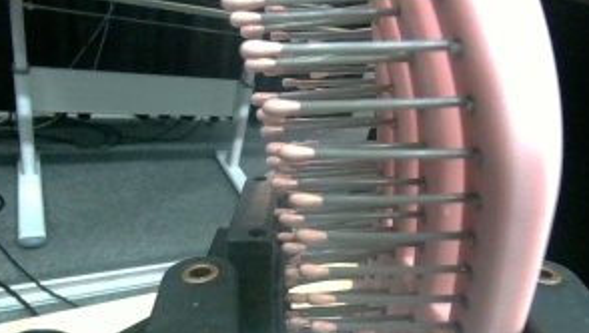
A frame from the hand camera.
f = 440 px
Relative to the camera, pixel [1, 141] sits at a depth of 1.67 metres.
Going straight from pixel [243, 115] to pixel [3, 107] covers 0.87 metres.
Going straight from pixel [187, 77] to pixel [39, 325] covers 1.36 metres.
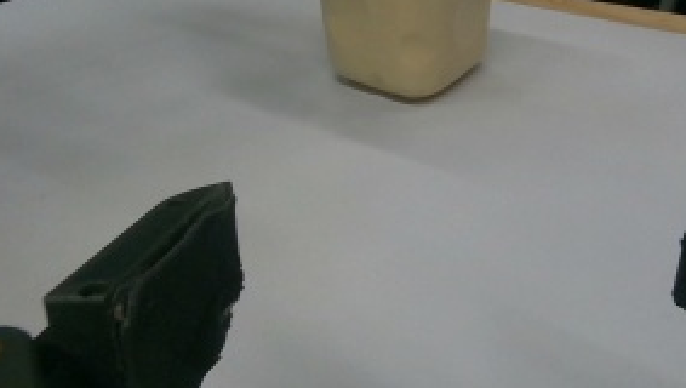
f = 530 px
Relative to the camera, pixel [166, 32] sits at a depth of 0.44 metres.
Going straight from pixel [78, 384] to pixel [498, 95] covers 0.28 metres.
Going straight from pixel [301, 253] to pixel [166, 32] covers 0.29 metres.
